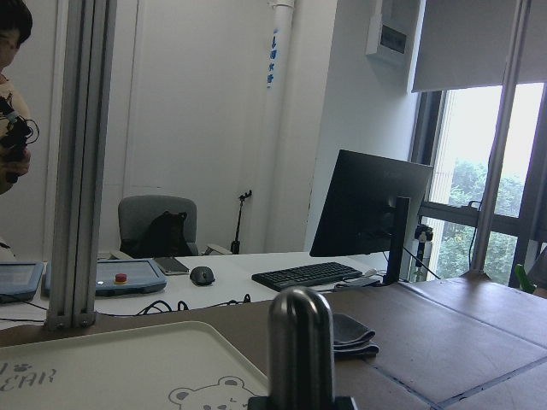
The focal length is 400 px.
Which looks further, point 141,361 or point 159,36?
point 159,36

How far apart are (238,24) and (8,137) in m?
2.075

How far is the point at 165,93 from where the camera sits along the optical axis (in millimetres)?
2588

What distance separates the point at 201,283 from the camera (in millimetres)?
1201

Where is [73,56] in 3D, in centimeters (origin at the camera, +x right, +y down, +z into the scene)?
(-28.3, -21.3, 56.0)

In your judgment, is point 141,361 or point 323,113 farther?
point 323,113

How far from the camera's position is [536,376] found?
65.5 cm

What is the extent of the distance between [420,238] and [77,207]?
112.4 centimetres

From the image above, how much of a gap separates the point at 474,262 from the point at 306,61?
5.701 feet

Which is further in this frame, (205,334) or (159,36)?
(159,36)

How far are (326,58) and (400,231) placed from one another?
154.9cm

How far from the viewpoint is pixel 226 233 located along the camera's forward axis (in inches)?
119.84

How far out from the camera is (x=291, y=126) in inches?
104.14

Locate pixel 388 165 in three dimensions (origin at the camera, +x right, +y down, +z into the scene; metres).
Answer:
(0.356, -0.131, 1.237)

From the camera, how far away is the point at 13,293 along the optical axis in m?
0.914

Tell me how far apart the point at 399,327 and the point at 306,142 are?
6.112ft

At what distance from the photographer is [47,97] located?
222.6cm

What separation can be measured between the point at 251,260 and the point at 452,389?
1.049 m

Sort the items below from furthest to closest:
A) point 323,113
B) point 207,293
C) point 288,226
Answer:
point 288,226 > point 323,113 > point 207,293

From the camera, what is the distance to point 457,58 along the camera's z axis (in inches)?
102.43

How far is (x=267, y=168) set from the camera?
2.743 metres

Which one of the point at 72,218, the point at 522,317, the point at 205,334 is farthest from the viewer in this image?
the point at 522,317

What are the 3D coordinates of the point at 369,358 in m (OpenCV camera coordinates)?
(0.156, 0.247, 0.649)
